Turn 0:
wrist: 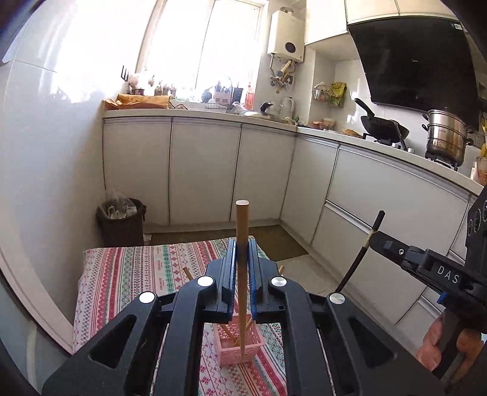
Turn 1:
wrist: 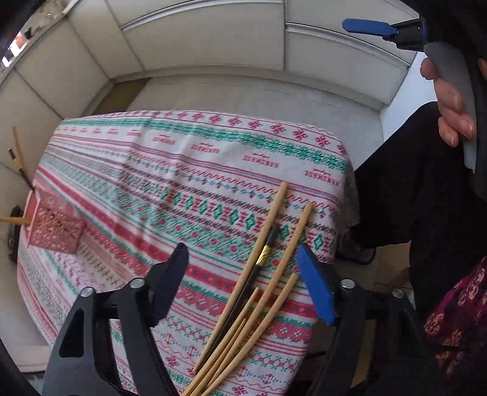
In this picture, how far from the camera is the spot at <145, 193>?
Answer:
0.222 m.
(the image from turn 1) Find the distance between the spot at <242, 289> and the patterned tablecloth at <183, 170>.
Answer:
0.153 m.
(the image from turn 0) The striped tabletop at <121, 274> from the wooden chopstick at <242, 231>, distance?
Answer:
0.508 m.
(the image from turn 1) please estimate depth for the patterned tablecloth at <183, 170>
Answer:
0.223 m.
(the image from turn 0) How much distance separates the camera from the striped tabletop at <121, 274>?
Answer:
0.427 m.
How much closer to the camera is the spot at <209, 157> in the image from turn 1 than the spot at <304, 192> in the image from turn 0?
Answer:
0.973 m.
